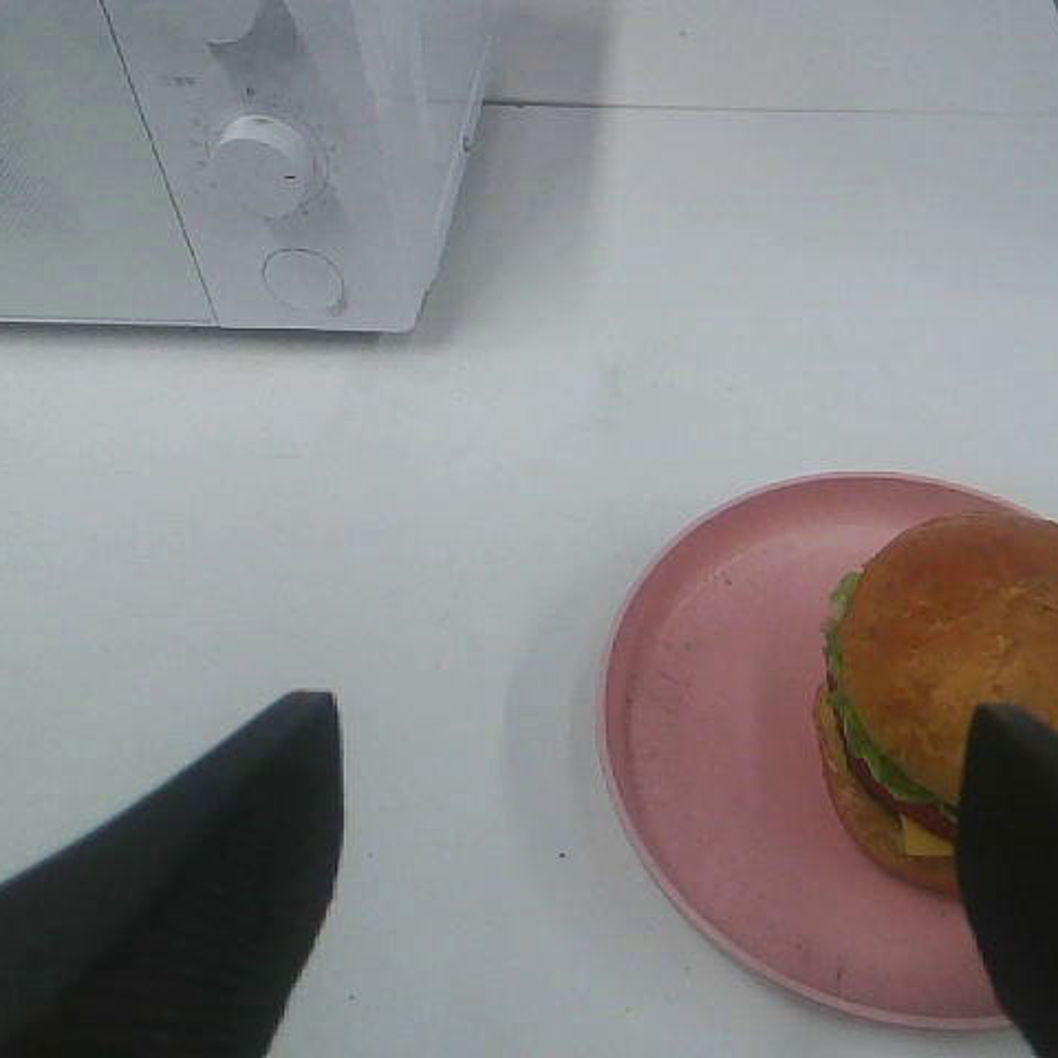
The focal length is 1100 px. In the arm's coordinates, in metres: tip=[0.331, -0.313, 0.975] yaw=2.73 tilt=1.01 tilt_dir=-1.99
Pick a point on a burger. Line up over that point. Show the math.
Burger: at (1015, 629)
Where the gripper would land: below the picture
Gap right in the picture: about 0.096 m
Gap up in the picture: about 0.094 m
Picture right, in the arm's axes = (cos(yaw), sin(yaw)) = (cos(2.73), sin(2.73)) = (-0.916, 0.400)
Picture up, in the arm's axes = (-sin(yaw), cos(yaw)) = (-0.400, -0.916)
Move = gap right * picture right + gap up * picture up = 0.096 * (-0.916, 0.400) + 0.094 * (-0.400, -0.916) = (-0.126, -0.048) m
Goal = tip + move = (0.331, -0.313) + (-0.126, -0.048) = (0.205, -0.361) m
Distance to move = sqrt((-0.126)^2 + (-0.048)^2) = 0.135 m
Lined up to begin with (within 0.02 m)? 0.135 >= 0.02, so no
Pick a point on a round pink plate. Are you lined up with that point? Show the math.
Round pink plate: at (708, 684)
Where the gripper would land: below the picture
Gap right in the picture: about 0.027 m
Gap up in the picture: about 0.136 m
Picture right, in the arm's axes = (cos(yaw), sin(yaw)) = (cos(2.73), sin(2.73)) = (-0.916, 0.400)
Picture up, in the arm's axes = (-sin(yaw), cos(yaw)) = (-0.400, -0.916)
Move = gap right * picture right + gap up * picture up = 0.027 * (-0.916, 0.400) + 0.136 * (-0.400, -0.916) = (-0.079, -0.114) m
Goal = tip + move = (0.331, -0.313) + (-0.079, -0.114) = (0.252, -0.427) m
Distance to move = sqrt((-0.079)^2 + (-0.114)^2) = 0.139 m
Lined up (within 0.02 m)? 0.139 >= 0.02, so no
